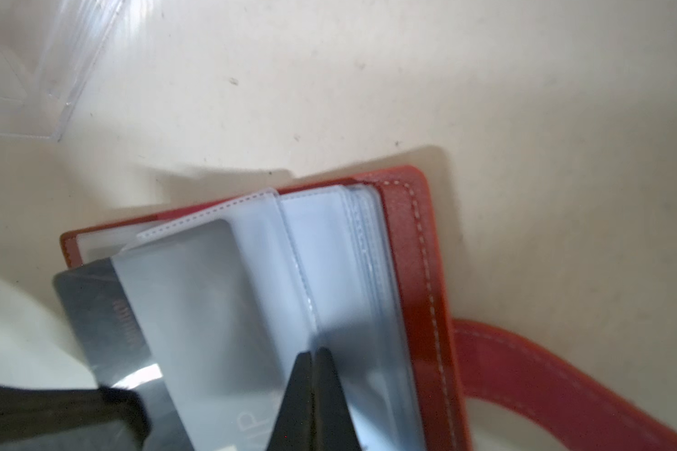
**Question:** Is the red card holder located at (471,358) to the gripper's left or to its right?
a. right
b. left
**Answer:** a

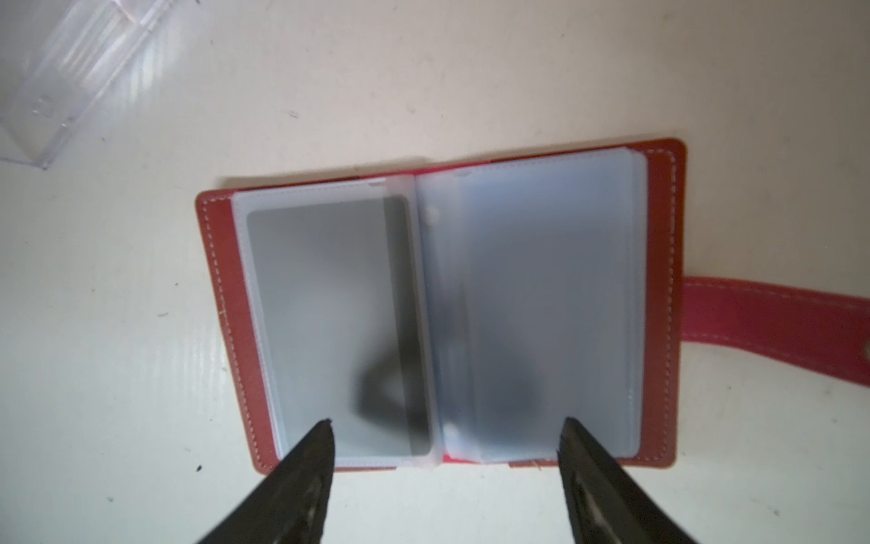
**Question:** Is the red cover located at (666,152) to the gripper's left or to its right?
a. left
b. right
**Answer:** b

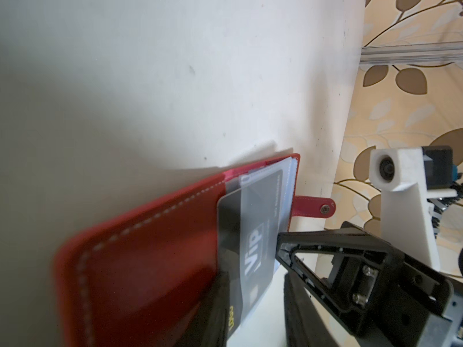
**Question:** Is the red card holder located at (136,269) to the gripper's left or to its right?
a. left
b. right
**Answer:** a

